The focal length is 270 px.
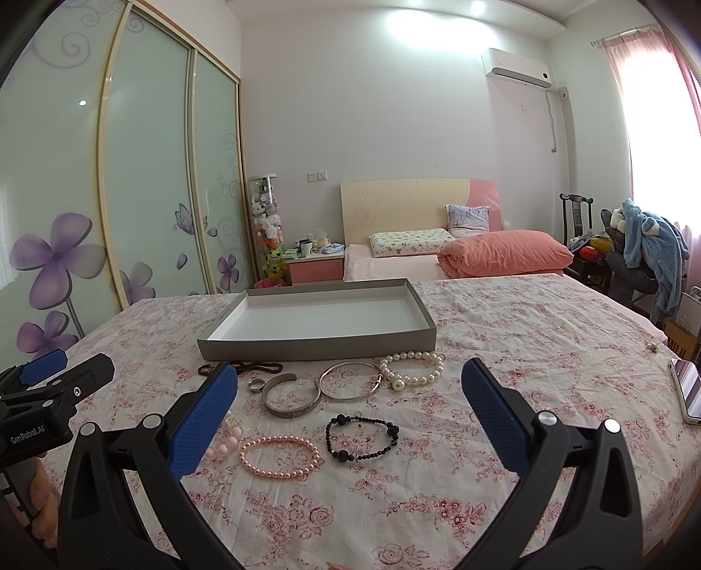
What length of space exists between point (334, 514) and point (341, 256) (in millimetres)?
2031

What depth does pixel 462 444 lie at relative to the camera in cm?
18.9

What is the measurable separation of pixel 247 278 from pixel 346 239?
0.96 m

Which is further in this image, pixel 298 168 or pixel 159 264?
pixel 298 168

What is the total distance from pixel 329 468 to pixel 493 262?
124.5 cm

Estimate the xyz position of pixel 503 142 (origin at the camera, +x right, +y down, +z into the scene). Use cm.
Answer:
(153.3, -142.5, 211.3)

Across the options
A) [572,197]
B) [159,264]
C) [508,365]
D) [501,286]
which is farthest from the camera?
[572,197]

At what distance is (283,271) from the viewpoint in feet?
7.53

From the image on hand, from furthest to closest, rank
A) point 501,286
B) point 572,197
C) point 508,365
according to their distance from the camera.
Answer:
point 572,197 → point 501,286 → point 508,365

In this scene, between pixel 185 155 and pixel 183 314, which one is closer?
pixel 183 314

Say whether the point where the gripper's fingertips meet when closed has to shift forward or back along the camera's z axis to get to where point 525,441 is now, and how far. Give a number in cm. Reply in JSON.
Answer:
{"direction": "back", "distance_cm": 7.3}

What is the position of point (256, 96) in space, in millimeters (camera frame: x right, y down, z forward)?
(-885, -1791, 2009)

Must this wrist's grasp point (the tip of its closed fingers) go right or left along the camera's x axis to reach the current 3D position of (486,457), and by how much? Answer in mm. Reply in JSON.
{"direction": "right", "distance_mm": 112}

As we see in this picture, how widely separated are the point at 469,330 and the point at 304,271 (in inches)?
74.74

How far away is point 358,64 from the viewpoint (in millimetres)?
1914

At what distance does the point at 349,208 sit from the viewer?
229.4 centimetres

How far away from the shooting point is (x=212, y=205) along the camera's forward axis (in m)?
1.71

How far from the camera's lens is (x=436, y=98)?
2011 millimetres

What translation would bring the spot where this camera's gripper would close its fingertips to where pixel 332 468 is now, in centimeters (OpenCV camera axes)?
(-1.5, 11.3, 5.5)

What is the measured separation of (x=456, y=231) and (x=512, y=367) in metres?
2.08

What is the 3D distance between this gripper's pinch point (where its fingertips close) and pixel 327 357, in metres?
0.21

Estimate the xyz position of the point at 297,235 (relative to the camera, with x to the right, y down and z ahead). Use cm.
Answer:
(-48.6, -45.8, 244.4)

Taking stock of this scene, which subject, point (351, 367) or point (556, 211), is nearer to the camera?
point (351, 367)

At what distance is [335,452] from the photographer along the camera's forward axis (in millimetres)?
196

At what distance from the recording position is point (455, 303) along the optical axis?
46.0 centimetres

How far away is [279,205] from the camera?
7.741 feet

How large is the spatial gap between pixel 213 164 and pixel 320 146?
3.170ft
